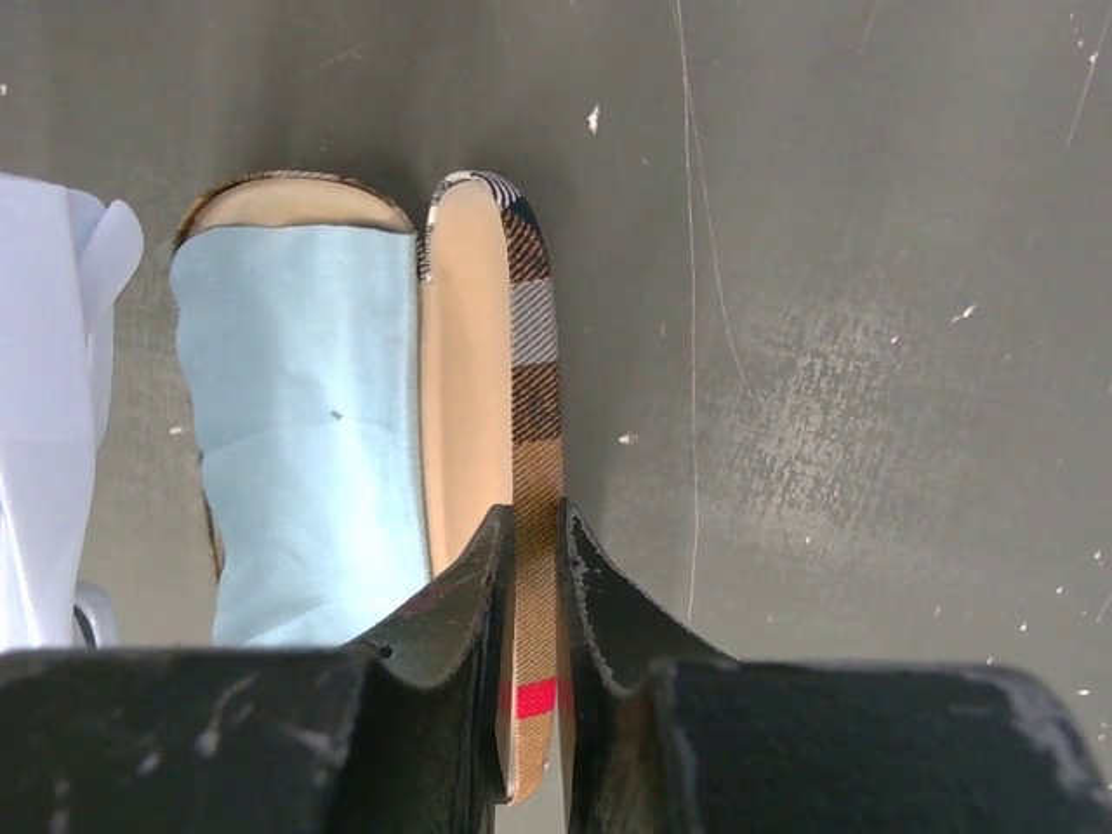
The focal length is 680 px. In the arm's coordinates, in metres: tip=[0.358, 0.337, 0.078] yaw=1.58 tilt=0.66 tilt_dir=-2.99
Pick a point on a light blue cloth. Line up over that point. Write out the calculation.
Light blue cloth: at (304, 452)
Going straight down, the gripper lands at: (563, 445)
Gap right in the image: about -0.066 m
Gap up in the image: about 0.005 m
Image right, in the arm's axes = (cos(yaw), sin(yaw)) = (cos(1.58), sin(1.58)) = (-0.009, 1.000)
Image up, in the arm's axes = (-sin(yaw), cos(yaw)) = (-1.000, -0.009)
Move = gap right * image right + gap up * image up = -0.066 * (-0.009, 1.000) + 0.005 * (-1.000, -0.009) = (-0.004, -0.066) m
Goal = tip + move = (0.358, 0.337) + (-0.004, -0.066) = (0.354, 0.271) m
Distance to move = sqrt((-0.004)^2 + (-0.066)^2) = 0.066 m
Lined up before moving (within 0.02 m)? 0.066 >= 0.02, so no
